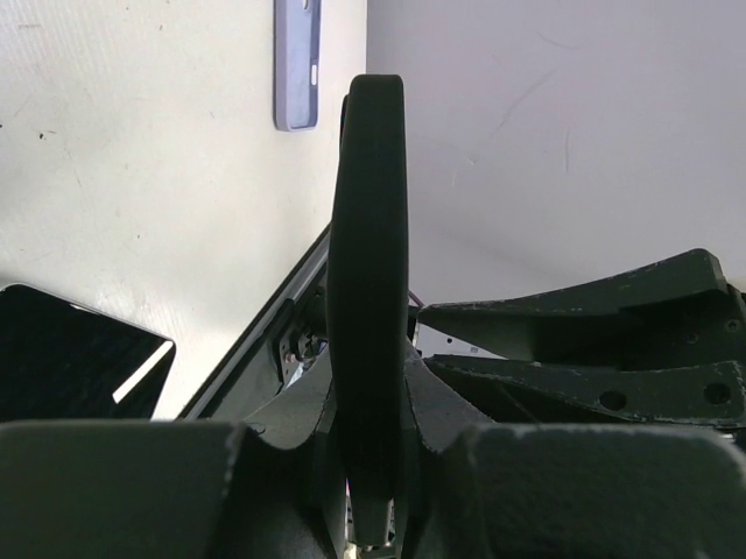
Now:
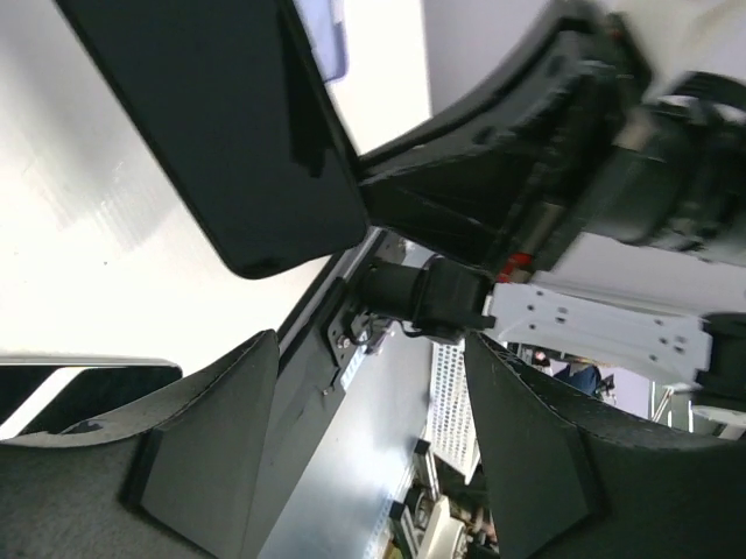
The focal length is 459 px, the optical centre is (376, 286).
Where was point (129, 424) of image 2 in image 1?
on the gripper
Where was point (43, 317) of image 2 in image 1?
[88, 271]
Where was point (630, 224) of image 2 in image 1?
moved
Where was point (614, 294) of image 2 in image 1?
hidden
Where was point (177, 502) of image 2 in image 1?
on the gripper
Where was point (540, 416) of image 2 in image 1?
on the gripper
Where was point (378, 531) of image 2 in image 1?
out of view
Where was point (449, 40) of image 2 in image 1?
hidden
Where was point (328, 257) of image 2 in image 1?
[282, 278]
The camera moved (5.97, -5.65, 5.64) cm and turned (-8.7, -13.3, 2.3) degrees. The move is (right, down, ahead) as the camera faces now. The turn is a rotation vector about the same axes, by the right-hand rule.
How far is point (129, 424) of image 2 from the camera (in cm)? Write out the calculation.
In image 1: it moves with the camera, so can't triangulate
Estimated depth ≈ 7.4 cm
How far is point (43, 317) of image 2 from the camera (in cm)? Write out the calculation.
In image 1: (88, 271)
Lens distortion: small
Without the rotation = (88, 271) rotated by (8.7, 13.3, -2.3) degrees = (215, 214)
Shift in x = 215 − 43 = 172 px
Pixels from centre = 215 − 376 = -161 px
Depth = (focal length × move right − pixels from centre × move ahead) / shift = (459 × 5.97 − (-161) × 5.64) / 172 = (2740.23 − (-908.04)) / 172 = 3648.27 / 172 = 21.2 cm
